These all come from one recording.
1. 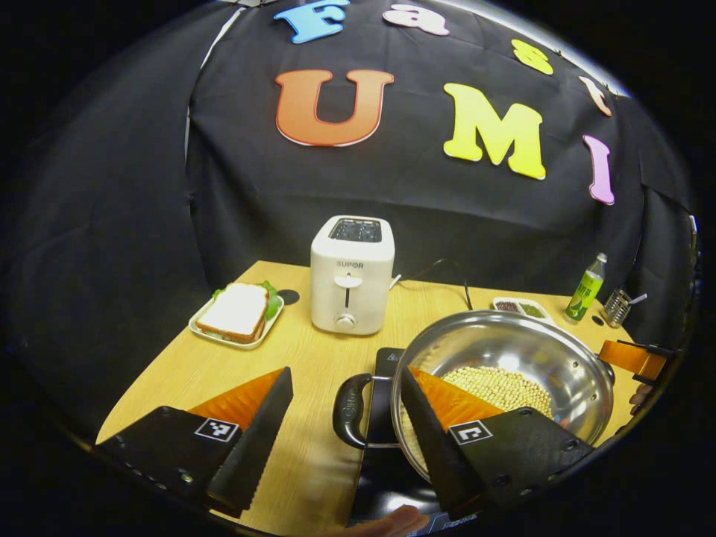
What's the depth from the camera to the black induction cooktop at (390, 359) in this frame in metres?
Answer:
Approx. 0.264 m
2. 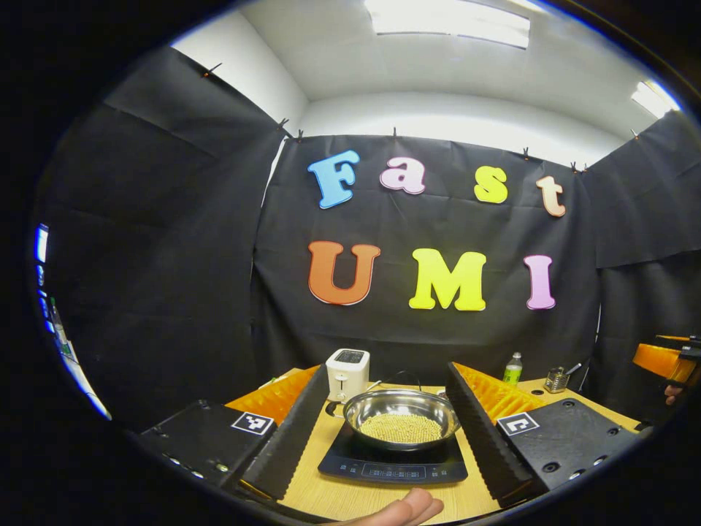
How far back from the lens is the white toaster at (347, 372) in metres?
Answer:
Approx. 0.592 m
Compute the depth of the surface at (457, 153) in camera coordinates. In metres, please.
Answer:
Approx. 1.019 m
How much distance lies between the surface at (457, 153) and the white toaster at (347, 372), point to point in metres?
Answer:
Approx. 1.237 m
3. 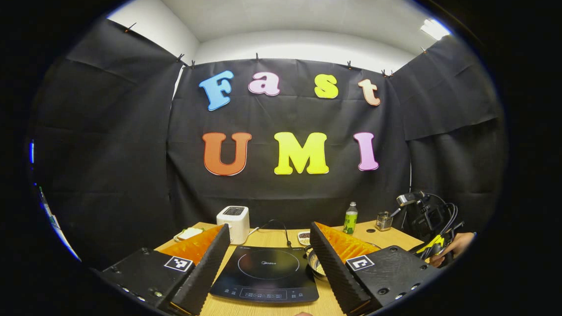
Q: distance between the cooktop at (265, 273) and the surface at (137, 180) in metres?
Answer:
Approx. 0.802 m
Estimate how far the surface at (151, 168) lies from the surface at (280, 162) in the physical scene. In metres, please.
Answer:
Approx. 0.782 m
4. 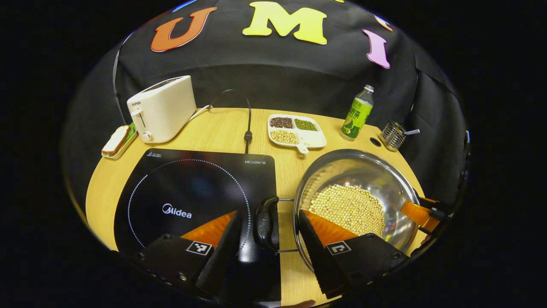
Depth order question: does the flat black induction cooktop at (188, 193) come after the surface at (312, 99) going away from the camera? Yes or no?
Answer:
No
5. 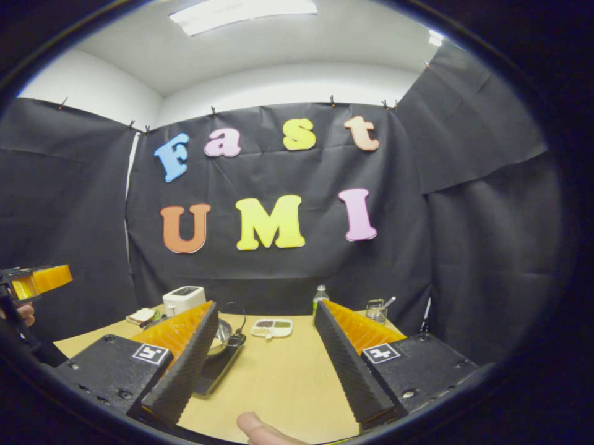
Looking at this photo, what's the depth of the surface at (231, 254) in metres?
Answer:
Approx. 1.002 m
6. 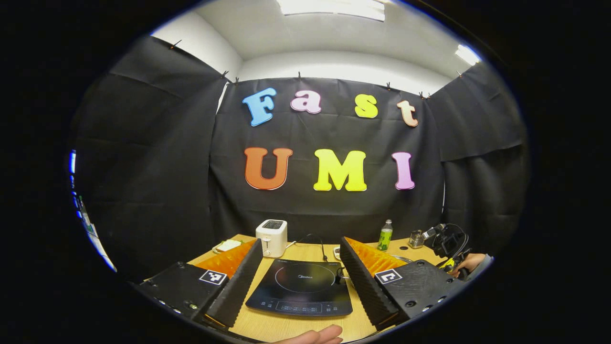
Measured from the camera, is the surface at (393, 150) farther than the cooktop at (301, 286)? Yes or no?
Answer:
Yes
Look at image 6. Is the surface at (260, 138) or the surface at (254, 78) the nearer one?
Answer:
The surface at (260, 138)
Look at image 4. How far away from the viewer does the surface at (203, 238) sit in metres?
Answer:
Approx. 0.081 m
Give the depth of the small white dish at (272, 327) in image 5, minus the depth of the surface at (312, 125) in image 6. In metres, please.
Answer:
-0.275 m
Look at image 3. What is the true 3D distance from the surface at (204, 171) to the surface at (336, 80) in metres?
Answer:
Approx. 1.201 m
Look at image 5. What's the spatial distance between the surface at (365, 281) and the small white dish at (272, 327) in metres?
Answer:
Approx. 0.558 m
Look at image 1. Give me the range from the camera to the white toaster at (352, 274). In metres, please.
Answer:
Approx. 0.306 m
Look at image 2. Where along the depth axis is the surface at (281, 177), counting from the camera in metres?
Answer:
Approx. 1.127 m
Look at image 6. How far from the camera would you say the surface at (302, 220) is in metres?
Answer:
Approx. 0.881 m
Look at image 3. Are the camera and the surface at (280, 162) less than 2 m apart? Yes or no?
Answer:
Yes
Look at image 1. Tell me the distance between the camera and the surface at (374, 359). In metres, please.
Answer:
Approx. 0.308 m
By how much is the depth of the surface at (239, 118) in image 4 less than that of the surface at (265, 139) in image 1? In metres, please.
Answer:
0.090 m
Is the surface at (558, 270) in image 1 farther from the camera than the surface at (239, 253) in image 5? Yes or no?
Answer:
No
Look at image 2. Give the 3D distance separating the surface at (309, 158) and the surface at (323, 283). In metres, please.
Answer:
Approx. 0.762 m
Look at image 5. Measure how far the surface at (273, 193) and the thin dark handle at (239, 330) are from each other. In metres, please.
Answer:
Approx. 0.787 m
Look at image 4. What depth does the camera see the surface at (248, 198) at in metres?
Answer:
Approx. 0.166 m
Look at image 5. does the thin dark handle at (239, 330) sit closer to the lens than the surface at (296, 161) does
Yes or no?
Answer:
Yes
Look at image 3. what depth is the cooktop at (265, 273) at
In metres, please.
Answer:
Approx. 0.333 m
